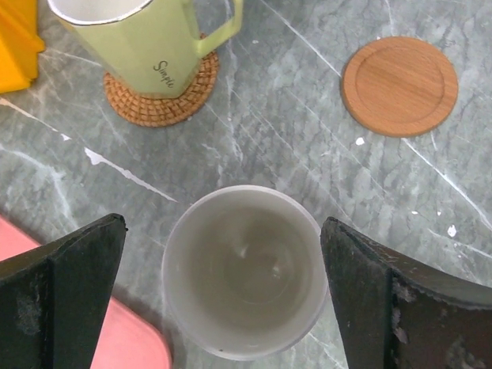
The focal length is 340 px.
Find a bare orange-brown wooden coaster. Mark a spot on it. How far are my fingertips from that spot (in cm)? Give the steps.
Where the fingertips would meet: at (220, 221), depth ≈ 14.9 cm
Bare orange-brown wooden coaster: at (399, 88), depth ≈ 27.7 cm
Ahead = object depth − fingertip depth = 27.7 − 14.9 = 12.8 cm
Right of the fingertips ≈ 14.1 cm
Down from the fingertips ≈ -9.3 cm
Distance = √(ahead² + right² + down²) = √(12.8² + 14.1² + (-9.3)²) = 21.2 cm
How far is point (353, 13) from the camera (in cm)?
30.6
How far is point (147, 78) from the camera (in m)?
0.247
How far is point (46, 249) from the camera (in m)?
0.102
